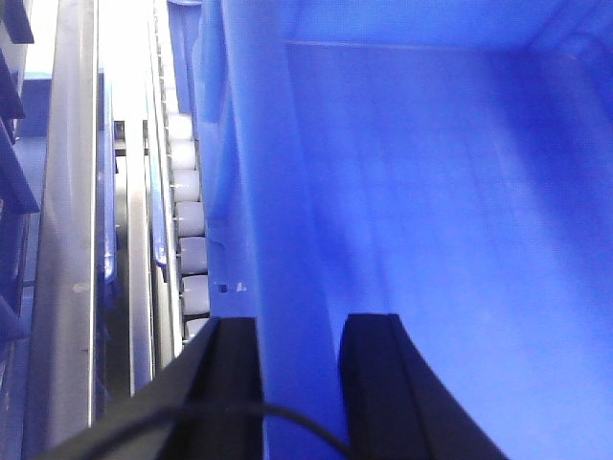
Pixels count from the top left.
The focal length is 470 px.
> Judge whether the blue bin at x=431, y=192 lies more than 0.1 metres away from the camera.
yes
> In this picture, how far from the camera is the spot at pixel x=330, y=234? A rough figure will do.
around 32 centimetres
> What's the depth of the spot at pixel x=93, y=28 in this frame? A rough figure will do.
around 46 centimetres
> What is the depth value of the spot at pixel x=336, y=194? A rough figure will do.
around 29 centimetres
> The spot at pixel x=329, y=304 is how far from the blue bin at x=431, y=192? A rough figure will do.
around 11 centimetres
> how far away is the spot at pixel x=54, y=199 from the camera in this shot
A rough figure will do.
around 36 centimetres
